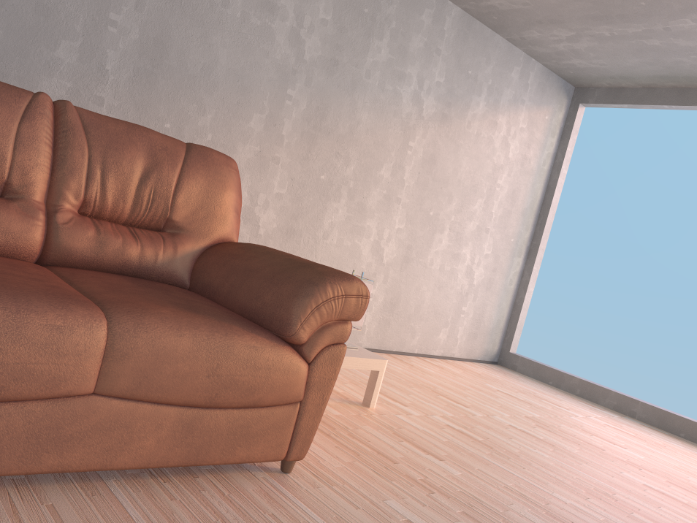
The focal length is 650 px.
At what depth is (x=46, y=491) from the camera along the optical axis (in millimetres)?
1534

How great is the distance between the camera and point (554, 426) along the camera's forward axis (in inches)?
147

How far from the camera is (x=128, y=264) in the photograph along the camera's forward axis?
213cm

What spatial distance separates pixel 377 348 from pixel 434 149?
4.86 feet

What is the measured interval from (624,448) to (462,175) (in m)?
2.20

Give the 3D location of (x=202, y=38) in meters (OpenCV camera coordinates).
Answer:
(-0.76, -1.15, 3.36)

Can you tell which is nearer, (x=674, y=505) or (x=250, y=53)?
(x=674, y=505)

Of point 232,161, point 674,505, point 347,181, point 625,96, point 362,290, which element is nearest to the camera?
point 362,290

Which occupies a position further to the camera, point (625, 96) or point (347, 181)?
point (625, 96)

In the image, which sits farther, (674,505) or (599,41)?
(599,41)

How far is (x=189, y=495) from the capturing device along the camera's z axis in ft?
5.60

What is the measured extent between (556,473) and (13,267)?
89.8 inches

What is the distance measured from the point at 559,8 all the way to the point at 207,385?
3.47m

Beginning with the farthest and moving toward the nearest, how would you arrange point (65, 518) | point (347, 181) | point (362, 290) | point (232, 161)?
point (347, 181)
point (232, 161)
point (362, 290)
point (65, 518)

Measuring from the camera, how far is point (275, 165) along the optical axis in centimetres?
379

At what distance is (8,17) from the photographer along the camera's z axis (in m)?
2.79

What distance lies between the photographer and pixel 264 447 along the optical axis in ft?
6.26

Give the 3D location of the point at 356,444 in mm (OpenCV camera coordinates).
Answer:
(32, 705, 2488)

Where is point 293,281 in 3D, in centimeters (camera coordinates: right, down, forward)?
(-17, 6, 198)

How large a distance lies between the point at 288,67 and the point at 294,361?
7.55 feet

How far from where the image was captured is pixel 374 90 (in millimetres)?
4153

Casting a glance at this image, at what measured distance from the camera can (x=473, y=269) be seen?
5175 millimetres

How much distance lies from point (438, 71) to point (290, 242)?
162 centimetres
